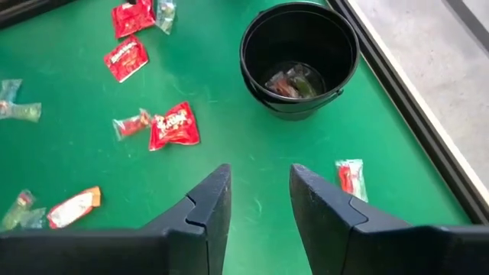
### How far away from the fingertips is the shiny red candy packet at [173, 127]? In meters, please.
Estimated at 0.325 metres.

### Specify the displacement of the fingertips to the black bucket at [298, 33], resolved along the gripper's left-right, up-down and forward-back axes. In meters, please.
0.071 metres to the right, 0.068 metres up and 0.306 metres forward, relative to the hand.

